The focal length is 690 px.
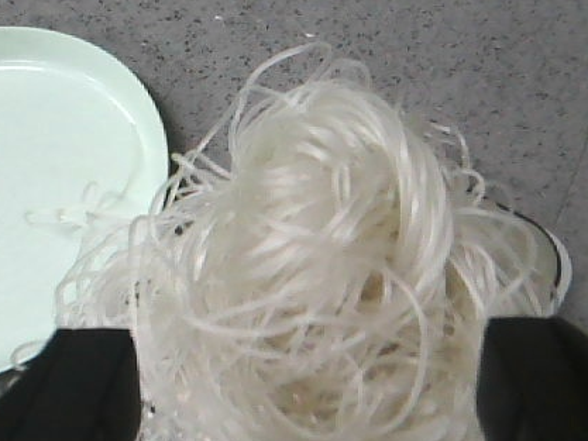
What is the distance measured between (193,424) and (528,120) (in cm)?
23.3

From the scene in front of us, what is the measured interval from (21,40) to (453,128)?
22.8 centimetres

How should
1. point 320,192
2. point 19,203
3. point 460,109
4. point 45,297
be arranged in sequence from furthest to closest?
1. point 460,109
2. point 19,203
3. point 45,297
4. point 320,192

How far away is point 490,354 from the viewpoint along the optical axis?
10.2 cm

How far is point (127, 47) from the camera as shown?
0.375 meters

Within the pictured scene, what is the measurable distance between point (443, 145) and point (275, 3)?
0.128 meters

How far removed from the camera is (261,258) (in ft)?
0.691

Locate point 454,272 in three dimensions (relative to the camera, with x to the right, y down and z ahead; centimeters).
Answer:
(5.2, 1.7, 22.8)

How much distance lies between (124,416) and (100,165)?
0.256m

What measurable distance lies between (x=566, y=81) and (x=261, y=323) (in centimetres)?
24.5

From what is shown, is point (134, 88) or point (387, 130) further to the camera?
point (134, 88)

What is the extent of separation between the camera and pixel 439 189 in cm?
21.8

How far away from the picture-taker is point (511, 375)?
0.094 meters

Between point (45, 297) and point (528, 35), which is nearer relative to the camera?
point (45, 297)

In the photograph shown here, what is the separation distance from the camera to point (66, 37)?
35.3 cm

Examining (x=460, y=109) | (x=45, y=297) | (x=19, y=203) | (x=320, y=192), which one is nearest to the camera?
(x=320, y=192)

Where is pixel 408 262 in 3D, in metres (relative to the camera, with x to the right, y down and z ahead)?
(0.035, 0.013, 0.216)

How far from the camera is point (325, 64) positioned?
0.372 m

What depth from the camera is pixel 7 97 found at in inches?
14.01

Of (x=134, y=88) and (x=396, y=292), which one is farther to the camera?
(x=134, y=88)

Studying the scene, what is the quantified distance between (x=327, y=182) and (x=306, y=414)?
7.2 cm

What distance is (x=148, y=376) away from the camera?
23.3cm

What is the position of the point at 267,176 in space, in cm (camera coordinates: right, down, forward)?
(-0.8, -1.4, 21.4)
